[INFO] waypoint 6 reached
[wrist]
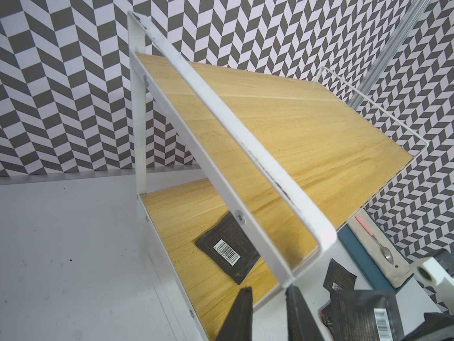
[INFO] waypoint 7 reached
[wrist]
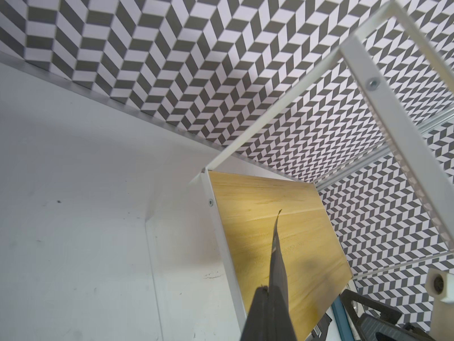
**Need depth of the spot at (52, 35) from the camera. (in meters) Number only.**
0.307

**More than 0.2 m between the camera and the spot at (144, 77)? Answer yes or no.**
Yes.

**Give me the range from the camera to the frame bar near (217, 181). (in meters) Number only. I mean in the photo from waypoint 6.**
0.114

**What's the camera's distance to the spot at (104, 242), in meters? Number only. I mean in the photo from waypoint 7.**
0.285

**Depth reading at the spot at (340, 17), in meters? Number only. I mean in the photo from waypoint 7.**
0.312

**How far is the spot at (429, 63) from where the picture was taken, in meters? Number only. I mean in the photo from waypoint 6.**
0.501

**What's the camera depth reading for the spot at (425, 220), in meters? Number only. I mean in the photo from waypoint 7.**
0.558

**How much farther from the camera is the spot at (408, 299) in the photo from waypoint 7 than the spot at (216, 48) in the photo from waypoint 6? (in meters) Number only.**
0.145

